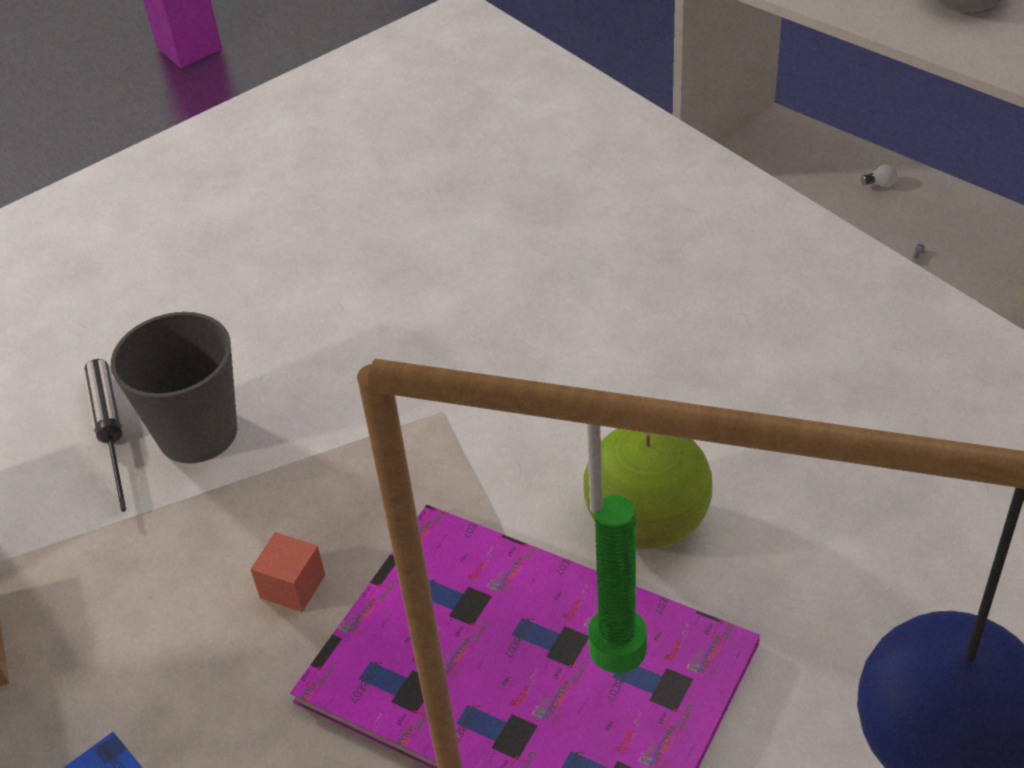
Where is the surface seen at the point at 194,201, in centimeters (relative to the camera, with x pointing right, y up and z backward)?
(-27.5, 15.8, -122.1)

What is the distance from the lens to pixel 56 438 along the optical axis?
103.5 cm

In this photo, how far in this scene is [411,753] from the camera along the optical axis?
32.78 inches

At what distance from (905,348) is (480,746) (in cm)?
44.7

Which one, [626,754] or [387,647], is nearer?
[626,754]

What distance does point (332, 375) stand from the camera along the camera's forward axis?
3.483 feet

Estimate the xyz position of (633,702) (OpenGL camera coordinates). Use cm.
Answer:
(7.2, -18.9, -83.8)

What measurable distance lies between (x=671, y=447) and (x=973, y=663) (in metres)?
0.484

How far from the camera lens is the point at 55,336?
1112mm

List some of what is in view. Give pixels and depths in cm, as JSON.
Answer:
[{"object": "book", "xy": [525, 663], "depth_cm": 86.1}, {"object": "cup", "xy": [174, 367], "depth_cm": 102.1}]

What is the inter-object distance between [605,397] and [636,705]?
1.656 ft

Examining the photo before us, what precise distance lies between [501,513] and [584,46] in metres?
1.834

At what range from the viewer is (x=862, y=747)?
82.1 centimetres

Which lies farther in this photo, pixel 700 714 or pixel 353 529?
pixel 353 529

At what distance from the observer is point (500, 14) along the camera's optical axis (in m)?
1.397

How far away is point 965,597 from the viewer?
88.8 centimetres

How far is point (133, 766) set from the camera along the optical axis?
82.6 cm

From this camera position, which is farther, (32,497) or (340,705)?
(32,497)
